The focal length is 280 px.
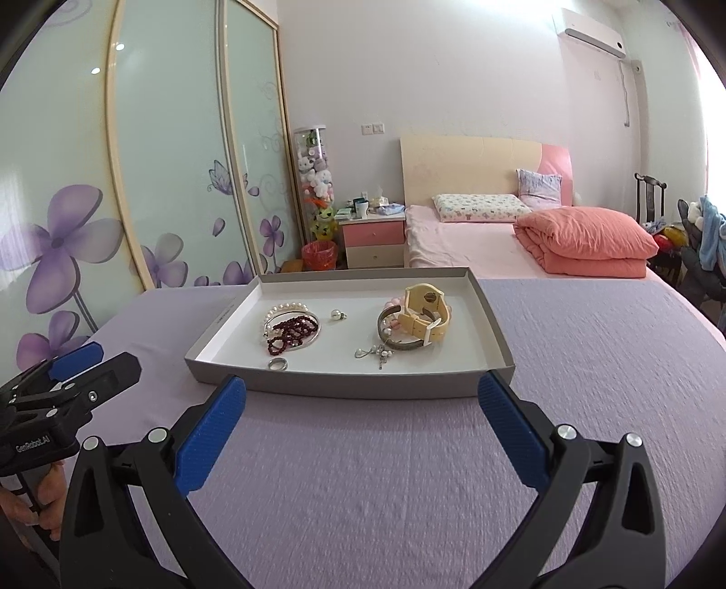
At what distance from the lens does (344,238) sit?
79.71 inches

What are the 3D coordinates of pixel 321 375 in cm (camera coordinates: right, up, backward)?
(-3.4, -6.9, -22.7)

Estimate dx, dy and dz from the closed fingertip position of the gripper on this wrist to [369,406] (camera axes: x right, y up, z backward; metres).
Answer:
(0.005, -0.062, -0.104)

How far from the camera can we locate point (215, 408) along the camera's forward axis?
8.2 centimetres

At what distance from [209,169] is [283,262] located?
3.146 ft

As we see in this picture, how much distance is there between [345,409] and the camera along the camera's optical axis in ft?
0.76

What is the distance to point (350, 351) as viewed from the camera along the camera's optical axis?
11.83 inches

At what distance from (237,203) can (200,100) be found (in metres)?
0.64

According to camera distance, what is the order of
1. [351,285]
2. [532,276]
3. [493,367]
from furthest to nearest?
[532,276]
[351,285]
[493,367]

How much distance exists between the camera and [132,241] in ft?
2.23

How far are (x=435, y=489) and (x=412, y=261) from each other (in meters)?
1.24

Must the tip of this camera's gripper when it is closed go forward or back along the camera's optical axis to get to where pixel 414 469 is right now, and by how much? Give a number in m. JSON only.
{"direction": "forward", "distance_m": 0.045}

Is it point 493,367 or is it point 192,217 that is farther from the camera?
point 192,217

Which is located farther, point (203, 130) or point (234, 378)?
point (203, 130)

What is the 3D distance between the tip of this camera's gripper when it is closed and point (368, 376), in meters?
0.10

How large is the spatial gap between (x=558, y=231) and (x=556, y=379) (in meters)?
1.02

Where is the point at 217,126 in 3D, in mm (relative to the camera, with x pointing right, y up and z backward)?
(-769, 890, -1144)

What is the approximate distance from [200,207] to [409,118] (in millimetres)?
1651

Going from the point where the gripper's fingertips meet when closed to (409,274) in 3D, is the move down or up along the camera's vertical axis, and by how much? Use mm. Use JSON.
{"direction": "up", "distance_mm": 64}

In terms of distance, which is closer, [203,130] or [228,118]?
[203,130]

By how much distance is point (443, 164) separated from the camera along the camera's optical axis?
1924 mm

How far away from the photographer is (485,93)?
163.9 cm

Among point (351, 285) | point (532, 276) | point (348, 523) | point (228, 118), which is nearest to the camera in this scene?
point (348, 523)

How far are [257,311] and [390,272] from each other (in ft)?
0.67

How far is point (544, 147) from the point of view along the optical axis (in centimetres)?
171.0

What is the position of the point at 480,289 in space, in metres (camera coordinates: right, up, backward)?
(0.146, 0.006, -0.325)

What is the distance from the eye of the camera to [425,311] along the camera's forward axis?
324 mm
